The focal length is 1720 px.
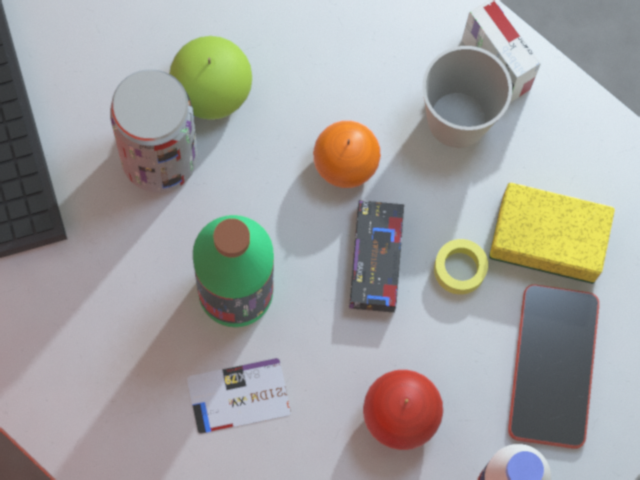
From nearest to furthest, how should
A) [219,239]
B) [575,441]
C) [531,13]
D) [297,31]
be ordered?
[219,239] < [575,441] < [297,31] < [531,13]

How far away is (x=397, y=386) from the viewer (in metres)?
1.501

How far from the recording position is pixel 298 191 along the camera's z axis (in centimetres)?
161.5

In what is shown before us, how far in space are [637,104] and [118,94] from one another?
1.041 m

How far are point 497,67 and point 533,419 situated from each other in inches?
12.67

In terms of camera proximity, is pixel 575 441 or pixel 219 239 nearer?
pixel 219 239

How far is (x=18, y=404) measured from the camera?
1.550 metres

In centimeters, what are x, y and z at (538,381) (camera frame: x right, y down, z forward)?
(19.8, 12.8, 156.2)

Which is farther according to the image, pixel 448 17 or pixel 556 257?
pixel 448 17

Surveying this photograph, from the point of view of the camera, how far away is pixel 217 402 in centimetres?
155.5

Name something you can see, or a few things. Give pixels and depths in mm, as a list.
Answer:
- jar (154, 130): 1477 mm
- box (502, 44): 1590 mm

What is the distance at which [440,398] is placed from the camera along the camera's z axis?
151.6cm

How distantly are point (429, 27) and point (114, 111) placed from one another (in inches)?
13.82

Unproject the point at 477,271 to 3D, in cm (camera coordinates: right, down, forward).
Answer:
(14.5, 2.9, 158.9)

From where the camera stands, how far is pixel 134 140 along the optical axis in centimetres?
148.2

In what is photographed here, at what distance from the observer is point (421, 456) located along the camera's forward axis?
1.548 meters

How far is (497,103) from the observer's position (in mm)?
1596

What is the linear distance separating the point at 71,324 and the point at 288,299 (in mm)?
200
